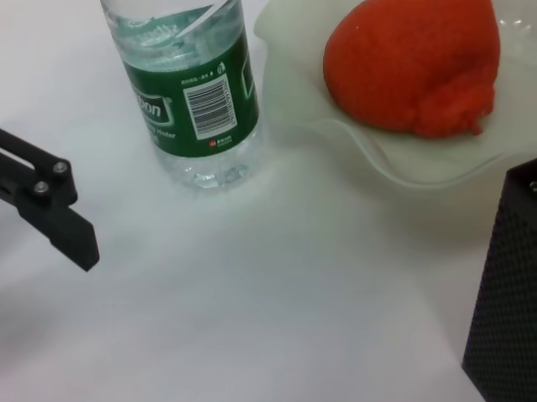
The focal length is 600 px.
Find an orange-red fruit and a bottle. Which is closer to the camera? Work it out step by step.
Orange-red fruit: pixel (412, 57), depth: about 28.9 cm
Bottle: pixel (170, 1), depth: about 24.2 cm
Comparison: 24.2 < 28.9
Closer to the camera: bottle
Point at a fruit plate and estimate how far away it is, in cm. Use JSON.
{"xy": [297, 21], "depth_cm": 33.2}
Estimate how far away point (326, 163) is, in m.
0.321
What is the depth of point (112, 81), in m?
0.408
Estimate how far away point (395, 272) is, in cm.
26.9
